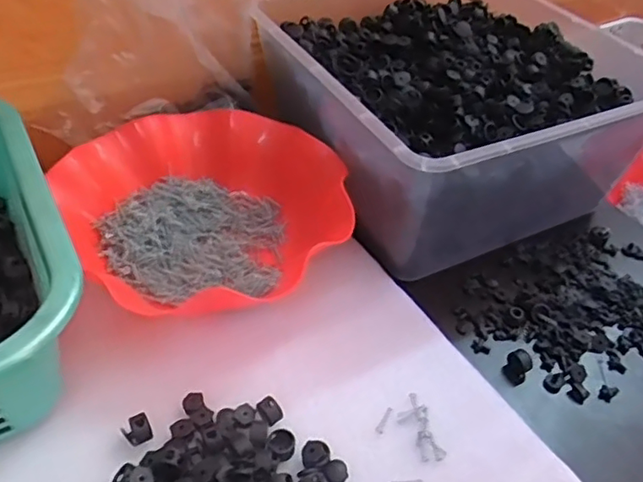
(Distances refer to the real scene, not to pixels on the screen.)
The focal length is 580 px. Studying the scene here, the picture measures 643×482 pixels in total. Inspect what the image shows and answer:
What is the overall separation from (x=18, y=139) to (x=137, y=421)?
0.721 feet

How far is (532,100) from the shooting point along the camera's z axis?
0.518 meters

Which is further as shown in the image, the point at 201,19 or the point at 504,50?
the point at 504,50

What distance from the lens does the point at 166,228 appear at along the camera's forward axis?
0.474 m

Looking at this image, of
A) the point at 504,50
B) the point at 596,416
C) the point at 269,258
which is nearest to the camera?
the point at 596,416

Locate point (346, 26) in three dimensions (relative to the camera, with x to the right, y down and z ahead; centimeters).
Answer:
(2.5, -21.8, 58.5)

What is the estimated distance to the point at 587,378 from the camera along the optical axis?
414mm

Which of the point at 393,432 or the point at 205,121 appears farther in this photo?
the point at 205,121

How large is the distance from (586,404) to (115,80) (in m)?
0.446

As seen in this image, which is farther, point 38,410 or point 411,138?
point 411,138

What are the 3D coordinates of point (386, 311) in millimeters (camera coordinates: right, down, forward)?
(50, 54, 439)

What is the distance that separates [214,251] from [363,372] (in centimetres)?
15.7

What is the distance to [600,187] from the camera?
0.566 metres

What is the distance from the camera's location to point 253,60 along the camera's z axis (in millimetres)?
568

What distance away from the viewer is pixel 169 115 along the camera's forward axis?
20.19 inches

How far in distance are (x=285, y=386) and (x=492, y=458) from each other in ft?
0.460

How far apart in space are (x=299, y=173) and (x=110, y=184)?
0.156m

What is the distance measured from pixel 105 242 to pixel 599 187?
1.521 feet

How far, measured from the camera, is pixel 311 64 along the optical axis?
0.450 m

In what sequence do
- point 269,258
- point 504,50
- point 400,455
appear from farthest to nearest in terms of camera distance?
point 504,50 → point 269,258 → point 400,455

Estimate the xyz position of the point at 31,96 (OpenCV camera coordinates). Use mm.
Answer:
(-246, -123, 502)

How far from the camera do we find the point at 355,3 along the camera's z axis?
0.581 m

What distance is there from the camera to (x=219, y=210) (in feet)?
1.642
